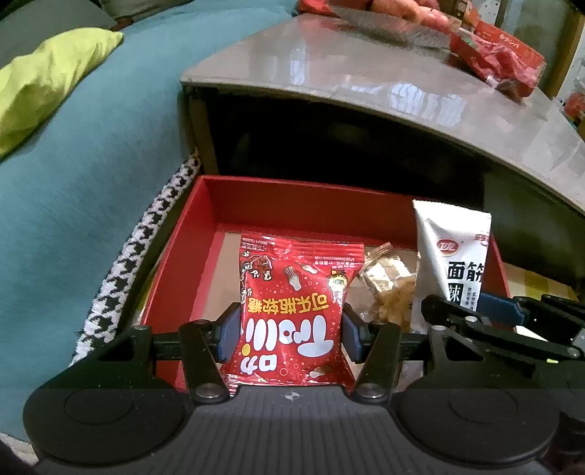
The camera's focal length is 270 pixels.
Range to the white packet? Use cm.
15.7 centimeters.
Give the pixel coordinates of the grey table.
<329, 73>
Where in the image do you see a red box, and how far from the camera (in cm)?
<175, 263>, 20.4 centimeters
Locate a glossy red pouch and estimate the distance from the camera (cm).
<296, 310>, 14.0 centimeters
